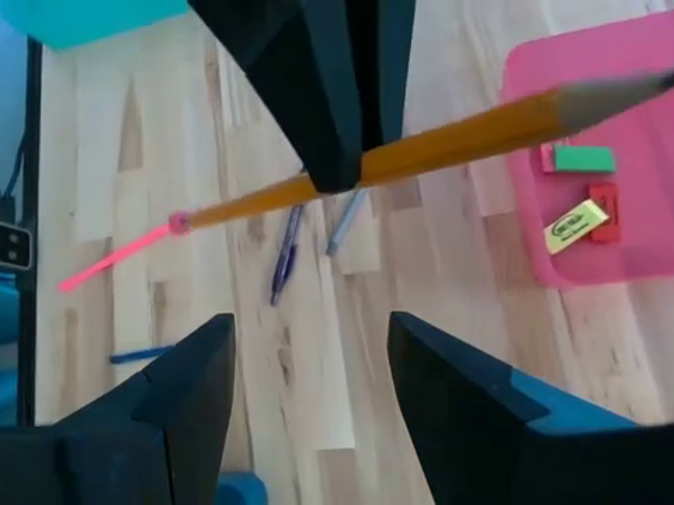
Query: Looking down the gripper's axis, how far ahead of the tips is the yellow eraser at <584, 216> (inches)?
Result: That'd be 9.7 inches.
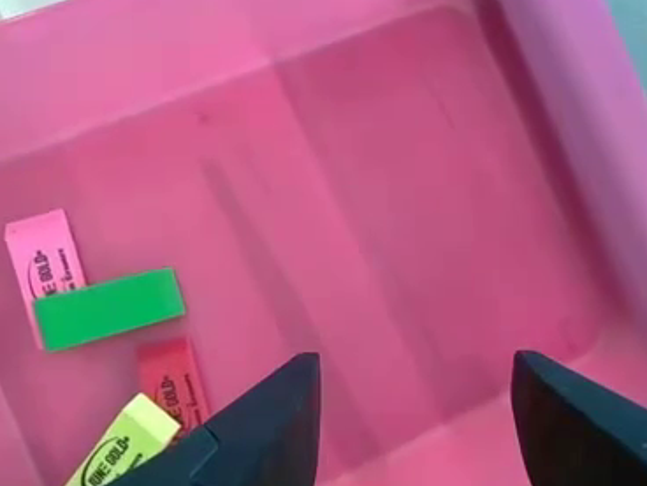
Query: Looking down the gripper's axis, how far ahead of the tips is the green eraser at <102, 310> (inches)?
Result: That'd be 3.8 inches.
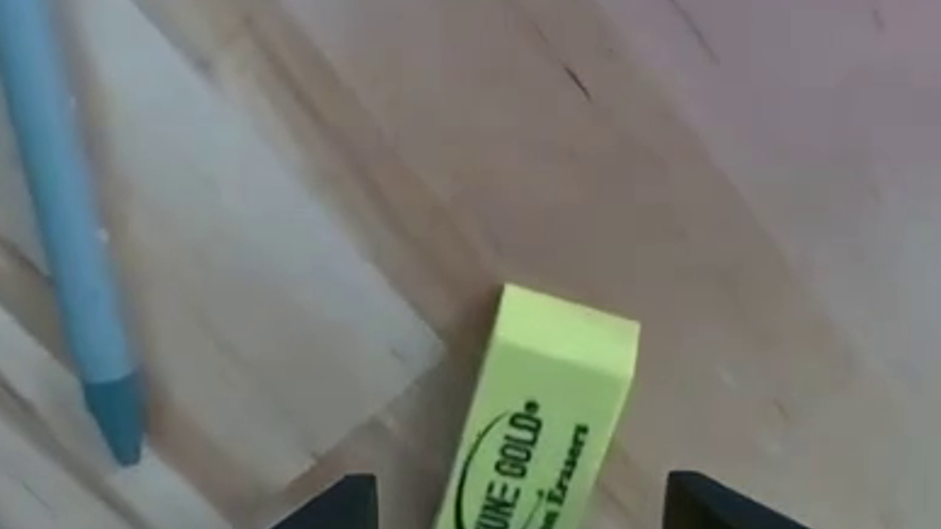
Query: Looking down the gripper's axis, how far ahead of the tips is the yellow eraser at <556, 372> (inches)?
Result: That'd be 0.2 inches.
